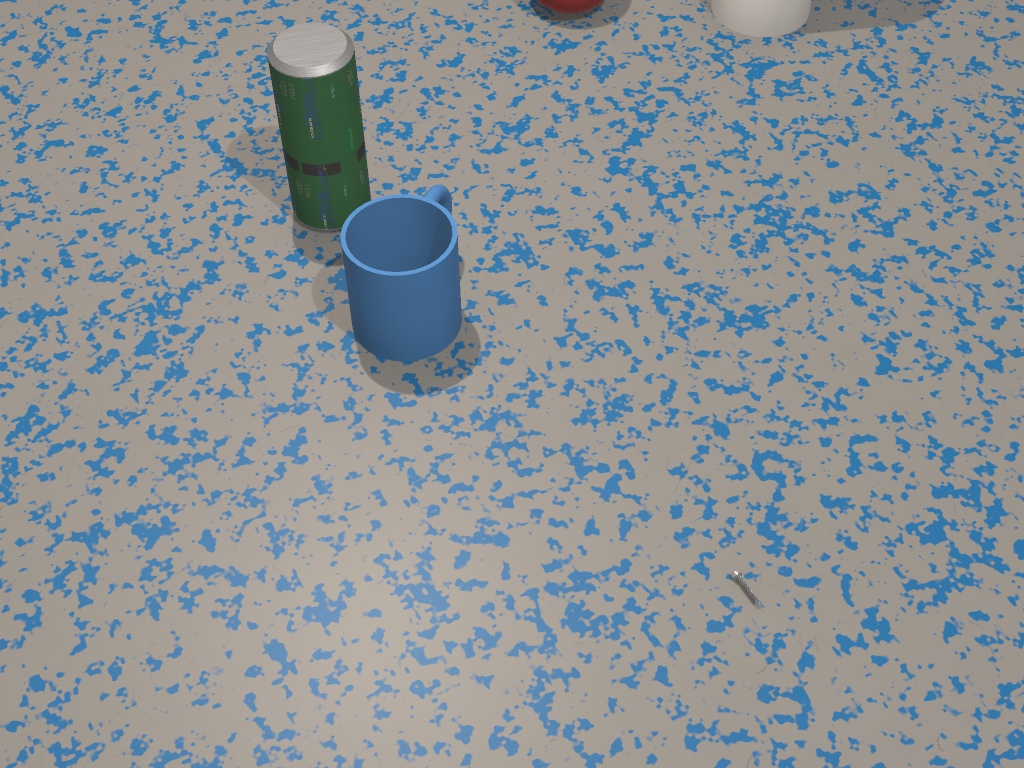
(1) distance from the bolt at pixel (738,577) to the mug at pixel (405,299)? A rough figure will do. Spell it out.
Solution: twenty-five centimetres
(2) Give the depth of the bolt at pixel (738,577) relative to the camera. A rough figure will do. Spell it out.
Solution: seventy-eight centimetres
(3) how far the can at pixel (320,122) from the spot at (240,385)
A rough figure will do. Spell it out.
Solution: seventeen centimetres
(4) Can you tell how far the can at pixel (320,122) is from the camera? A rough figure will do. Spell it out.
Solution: eighty-nine centimetres
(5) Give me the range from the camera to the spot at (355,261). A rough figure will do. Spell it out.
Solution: eighty-four centimetres
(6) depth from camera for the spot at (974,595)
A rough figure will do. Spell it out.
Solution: seventy-eight centimetres
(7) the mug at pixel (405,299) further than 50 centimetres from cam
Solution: yes
